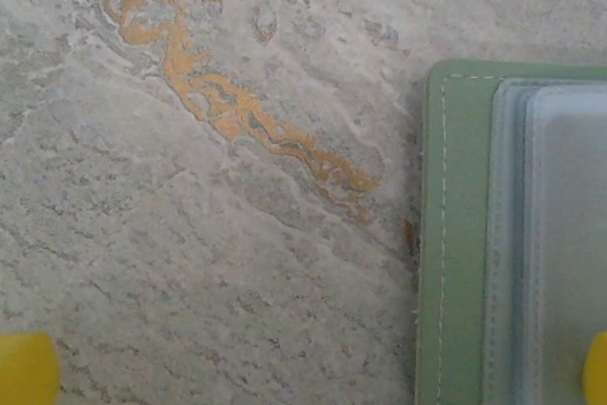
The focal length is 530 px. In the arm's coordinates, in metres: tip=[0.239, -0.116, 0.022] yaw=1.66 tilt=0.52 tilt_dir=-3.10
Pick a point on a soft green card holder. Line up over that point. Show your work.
Soft green card holder: pixel (462, 86)
Spot straight below the gripper: (318, 347)
Offset right in the picture ≈ 0.028 m
Offset up in the picture ≈ 0.051 m
Picture right, in the arm's axes = (cos(yaw), sin(yaw)) = (cos(1.66), sin(1.66)) = (-0.089, 0.996)
Picture up, in the arm's axes = (-sin(yaw), cos(yaw)) = (-0.996, -0.089)
Move = offset right · picture right + offset up · picture up = 0.028 · (-0.089, 0.996) + 0.051 · (-0.996, -0.089) = (-0.053, 0.023) m
Target = tip + move = (0.239, -0.116) + (-0.053, 0.023) = (0.186, -0.093) m
Distance to move = √((-0.053)² + 0.023²) = 0.058 m
Lined up before moving (within 0.02 m)? 0.058 ≥ 0.02, so no
